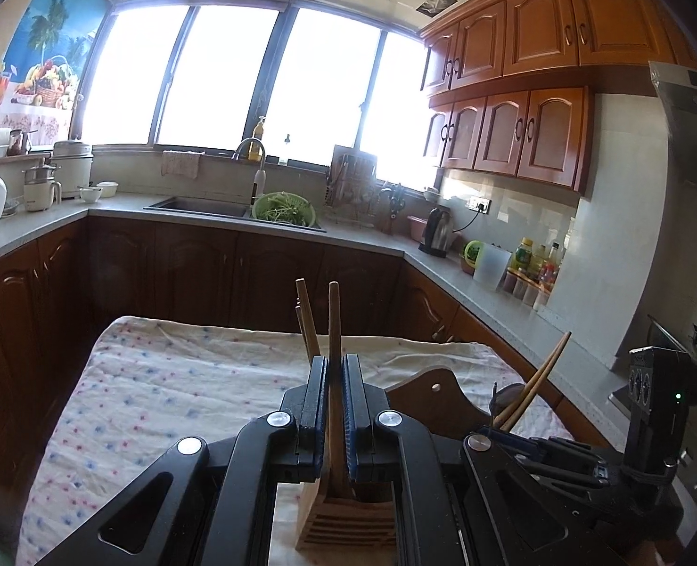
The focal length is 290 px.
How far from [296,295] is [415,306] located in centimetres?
50.4

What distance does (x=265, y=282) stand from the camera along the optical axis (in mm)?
1185

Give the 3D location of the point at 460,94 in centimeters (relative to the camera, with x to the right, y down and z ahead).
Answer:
(61.7, -100.9, 124.2)

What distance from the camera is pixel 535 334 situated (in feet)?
2.285

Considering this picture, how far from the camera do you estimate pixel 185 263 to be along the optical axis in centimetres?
105.6

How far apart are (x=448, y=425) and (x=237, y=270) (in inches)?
42.76

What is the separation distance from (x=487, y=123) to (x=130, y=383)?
5.130 ft

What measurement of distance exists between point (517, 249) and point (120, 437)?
145.9 cm

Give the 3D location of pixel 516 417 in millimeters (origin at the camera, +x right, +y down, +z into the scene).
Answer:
(134, 104, 183)

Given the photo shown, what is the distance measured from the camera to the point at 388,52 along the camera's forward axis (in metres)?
1.545

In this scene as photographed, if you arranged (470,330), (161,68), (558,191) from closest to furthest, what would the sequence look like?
(470,330) → (558,191) → (161,68)

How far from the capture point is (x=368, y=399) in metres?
0.094

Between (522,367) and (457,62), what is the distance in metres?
1.486

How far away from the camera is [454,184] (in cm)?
184.4

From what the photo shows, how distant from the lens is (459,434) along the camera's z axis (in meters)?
0.200

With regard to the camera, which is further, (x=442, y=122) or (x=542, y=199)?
(x=442, y=122)

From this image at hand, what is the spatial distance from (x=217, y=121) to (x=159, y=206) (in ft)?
2.570

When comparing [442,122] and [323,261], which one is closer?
[323,261]

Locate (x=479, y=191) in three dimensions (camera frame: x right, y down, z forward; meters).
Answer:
(0.803, -0.553, 1.582)

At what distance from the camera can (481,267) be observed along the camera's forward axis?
1.026 meters

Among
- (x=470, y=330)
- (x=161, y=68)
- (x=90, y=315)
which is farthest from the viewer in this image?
(x=161, y=68)

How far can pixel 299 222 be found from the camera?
1.321m

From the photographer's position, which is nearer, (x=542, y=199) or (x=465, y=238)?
(x=542, y=199)
